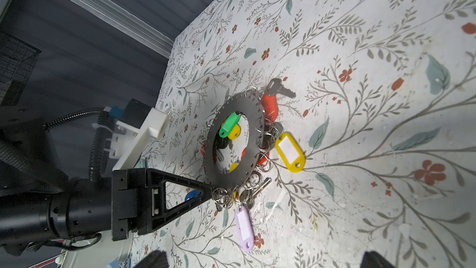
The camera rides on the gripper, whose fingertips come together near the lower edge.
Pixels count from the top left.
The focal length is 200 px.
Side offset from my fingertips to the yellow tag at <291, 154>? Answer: From here, 31 mm to the right.
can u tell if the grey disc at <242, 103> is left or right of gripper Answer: Left, I think.
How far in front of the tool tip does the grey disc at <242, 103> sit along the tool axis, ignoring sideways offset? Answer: Something like 233 mm.
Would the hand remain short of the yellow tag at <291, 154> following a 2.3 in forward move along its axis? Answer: yes
